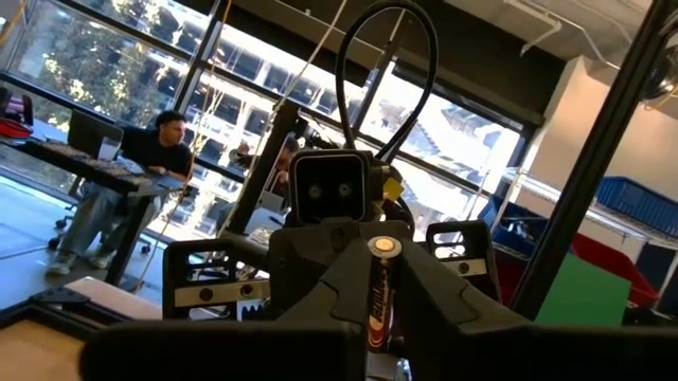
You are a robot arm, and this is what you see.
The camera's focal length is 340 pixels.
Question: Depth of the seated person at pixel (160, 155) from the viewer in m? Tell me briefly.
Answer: Roughly 2.25 meters from the viewpoint.

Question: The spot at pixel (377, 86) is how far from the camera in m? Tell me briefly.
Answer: Looks like 3.02 meters.

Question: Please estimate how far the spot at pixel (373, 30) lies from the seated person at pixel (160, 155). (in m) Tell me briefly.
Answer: Close to 2.02 meters.

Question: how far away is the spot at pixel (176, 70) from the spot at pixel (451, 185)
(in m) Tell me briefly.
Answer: ~2.71 meters

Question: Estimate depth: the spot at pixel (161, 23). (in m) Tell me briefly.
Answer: 2.99 meters, roughly.

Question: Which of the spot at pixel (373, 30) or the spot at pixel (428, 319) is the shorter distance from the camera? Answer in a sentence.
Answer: That's the spot at pixel (428, 319).

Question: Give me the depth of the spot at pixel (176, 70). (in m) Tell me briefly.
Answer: Looks like 3.03 meters.

